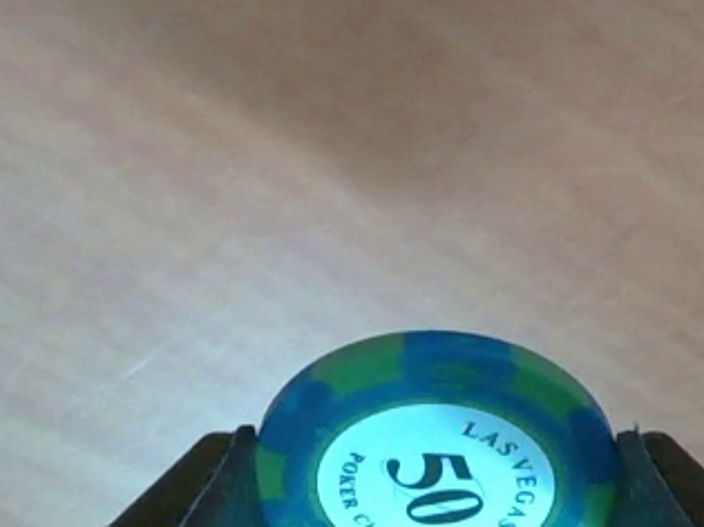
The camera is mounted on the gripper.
Checking: how far is the spot at pixel <43, 190> from my camera right now? Answer in a sentence. Seen from the camera, the spot at pixel <43, 190> lies at a depth of 139 mm.
Please determine how far apart the spot at pixel <698, 503> and the spot at pixel <647, 12> are. Answer in a sentence. The vector from the spot at pixel <698, 503> to the spot at pixel <647, 12> has a length of 93 mm.
Distance of the spot at pixel <698, 503> from the lens? Answer in a sentence. The range from the camera to the spot at pixel <698, 503> is 69 mm.
Give me the depth of the spot at pixel <615, 240>. Answer in a sentence. The z-distance from the camera to the spot at pixel <615, 240> is 151 mm.
Estimate the distance from the camera to the spot at pixel <18, 289>. Answer in a sentence. Seen from the camera, the spot at pixel <18, 289> lies at a depth of 144 mm.
